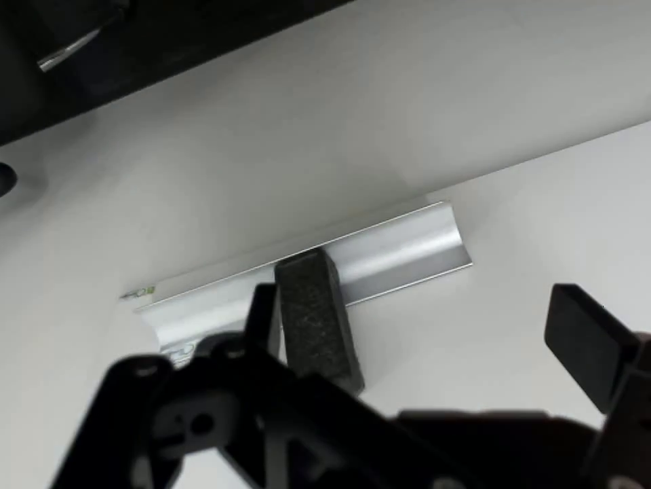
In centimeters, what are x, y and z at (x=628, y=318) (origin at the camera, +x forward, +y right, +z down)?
(36.2, 21.9, 5.3)

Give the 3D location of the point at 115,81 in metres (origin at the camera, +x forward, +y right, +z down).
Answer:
(1.279, -0.542, -0.420)

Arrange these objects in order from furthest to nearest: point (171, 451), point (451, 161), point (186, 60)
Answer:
point (186, 60) → point (451, 161) → point (171, 451)

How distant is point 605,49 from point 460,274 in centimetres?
36.1

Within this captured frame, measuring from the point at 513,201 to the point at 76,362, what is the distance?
473mm

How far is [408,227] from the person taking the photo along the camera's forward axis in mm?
443

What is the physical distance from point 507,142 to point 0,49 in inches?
35.68

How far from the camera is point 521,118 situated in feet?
1.845

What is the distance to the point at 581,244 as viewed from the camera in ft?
1.364

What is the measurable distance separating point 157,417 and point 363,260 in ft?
1.223

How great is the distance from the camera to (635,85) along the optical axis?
536 mm

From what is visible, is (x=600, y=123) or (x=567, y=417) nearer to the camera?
(x=567, y=417)

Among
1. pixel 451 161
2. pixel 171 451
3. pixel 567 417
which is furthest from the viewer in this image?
pixel 451 161

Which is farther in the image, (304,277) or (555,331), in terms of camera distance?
(304,277)

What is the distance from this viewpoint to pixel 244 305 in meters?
0.473

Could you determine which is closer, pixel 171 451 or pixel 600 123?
pixel 171 451

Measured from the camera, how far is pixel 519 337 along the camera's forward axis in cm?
37.6

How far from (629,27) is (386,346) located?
49.4cm

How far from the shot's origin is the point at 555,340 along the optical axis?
15.5cm

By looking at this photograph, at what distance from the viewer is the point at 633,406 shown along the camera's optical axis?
90 mm

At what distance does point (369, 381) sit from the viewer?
1.287 feet

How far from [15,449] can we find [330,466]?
0.508 meters

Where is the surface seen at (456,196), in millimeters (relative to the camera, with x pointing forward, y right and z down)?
(502, 132, -48)
